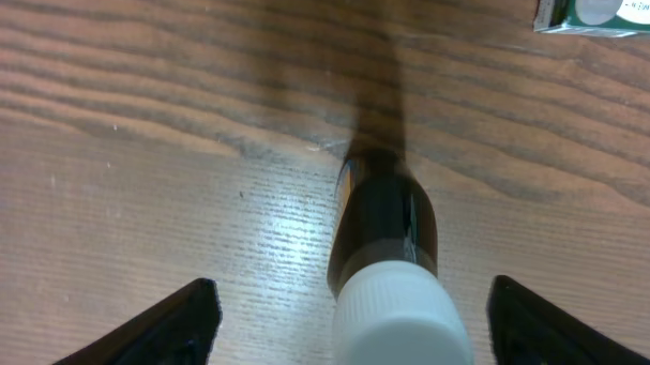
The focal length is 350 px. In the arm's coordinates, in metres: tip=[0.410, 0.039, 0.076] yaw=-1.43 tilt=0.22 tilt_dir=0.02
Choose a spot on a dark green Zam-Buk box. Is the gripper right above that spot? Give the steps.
Dark green Zam-Buk box: at (605, 8)
Where the gripper would land: (342, 296)
Gap right in the picture ≈ 0.102 m
Gap up in the picture ≈ 0.087 m
Picture right, in the arm's axes = (cos(yaw), sin(yaw)) = (cos(-1.43), sin(-1.43)) = (0.140, -0.990)
Picture up, in the arm's axes = (-sin(yaw), cos(yaw)) = (0.990, 0.140)
Move = gap right × picture right + gap up × picture up = 0.102 × (0.140, -0.990) + 0.087 × (0.990, 0.140) = (0.100, -0.089) m
New position = tip + move = (0.410, 0.039) + (0.100, -0.089) = (0.510, -0.050) m
Length of the move = √(0.100² + (-0.089)²) = 0.134 m
Lined up (within 0.02 m)? 0.134 ≥ 0.02, so no
